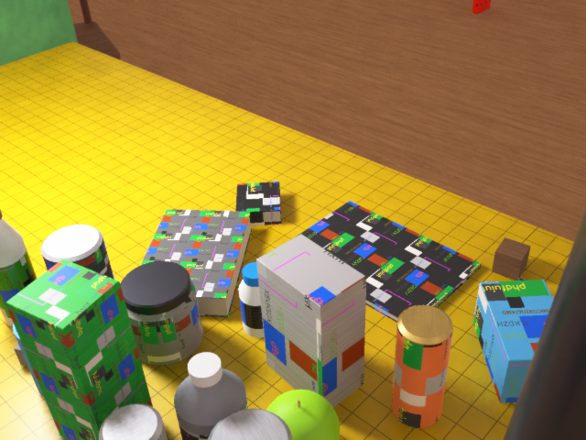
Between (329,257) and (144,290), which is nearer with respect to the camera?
(329,257)

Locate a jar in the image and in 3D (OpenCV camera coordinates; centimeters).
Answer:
[162,312], at (-14.5, 10.2, 72.1)

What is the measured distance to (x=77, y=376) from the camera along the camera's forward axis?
0.588 m

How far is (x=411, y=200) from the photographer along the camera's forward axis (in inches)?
40.38

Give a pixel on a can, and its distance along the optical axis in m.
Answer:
(420, 365), 0.623 m

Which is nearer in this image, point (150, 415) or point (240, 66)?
point (150, 415)

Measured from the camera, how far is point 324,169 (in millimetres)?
1113

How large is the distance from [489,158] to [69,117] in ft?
5.342

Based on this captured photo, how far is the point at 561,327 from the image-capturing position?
0.261 meters

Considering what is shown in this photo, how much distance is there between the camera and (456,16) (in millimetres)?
3685

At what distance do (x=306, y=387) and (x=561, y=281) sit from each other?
0.479 m

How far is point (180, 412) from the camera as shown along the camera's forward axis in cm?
59.2

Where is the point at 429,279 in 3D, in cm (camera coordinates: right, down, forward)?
(18.1, 7.8, 85.9)

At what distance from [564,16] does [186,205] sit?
3272 millimetres

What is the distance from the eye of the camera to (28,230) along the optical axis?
100.6 centimetres

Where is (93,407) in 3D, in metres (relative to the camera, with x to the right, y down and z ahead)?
(-0.189, 0.177, 0.616)

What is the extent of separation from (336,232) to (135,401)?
0.396 meters

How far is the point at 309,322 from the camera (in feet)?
2.092

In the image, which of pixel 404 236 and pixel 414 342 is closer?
pixel 414 342
